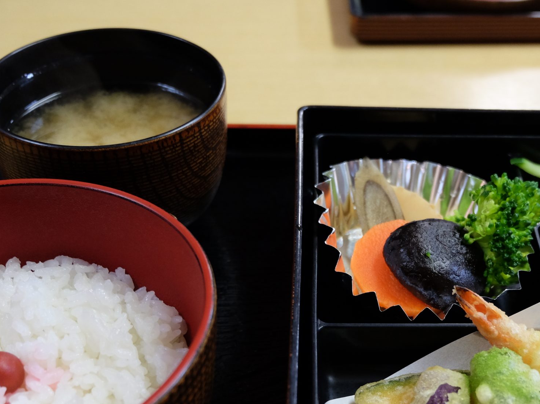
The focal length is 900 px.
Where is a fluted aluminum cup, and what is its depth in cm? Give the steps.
Location: (396, 174)
Edges: (322, 213), (484, 181)
Span in the image = √((484 - 322)² + (213 - 181)²) = 165 px
Physical span ≈ 7.8 cm
Distance = focal length · physical span / span in the image = 900 · 7.8 / 165 = 42.5 cm
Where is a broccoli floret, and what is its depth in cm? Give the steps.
Location: (503, 226)
Edges: (494, 292), (507, 175)
Span in the image = √((507 - 494)² + (292 - 175)²) = 118 px
Physical span ≈ 4.8 cm
Distance = focal length · physical span / span in the image = 900 · 4.8 / 118 = 36.6 cm
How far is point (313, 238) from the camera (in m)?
0.385
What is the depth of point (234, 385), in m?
0.346
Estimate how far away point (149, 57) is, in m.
0.405
